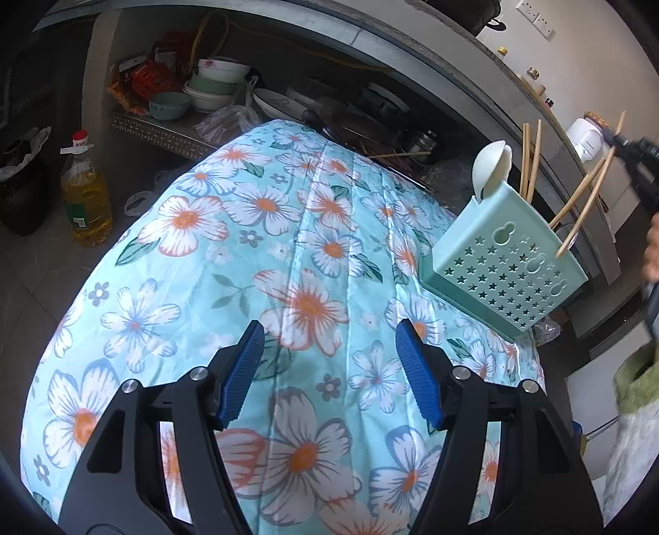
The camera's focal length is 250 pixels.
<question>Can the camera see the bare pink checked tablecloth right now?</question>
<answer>no</answer>
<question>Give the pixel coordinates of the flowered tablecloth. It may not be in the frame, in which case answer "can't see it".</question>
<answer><198, 264></answer>
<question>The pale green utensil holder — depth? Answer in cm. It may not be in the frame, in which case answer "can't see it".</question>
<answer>Somewhere near 22.0 centimeters.</answer>
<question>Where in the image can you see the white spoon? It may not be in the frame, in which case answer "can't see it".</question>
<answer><491, 165></answer>
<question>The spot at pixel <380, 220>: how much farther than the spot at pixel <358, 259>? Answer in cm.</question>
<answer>5.7 centimeters, approximately.</answer>
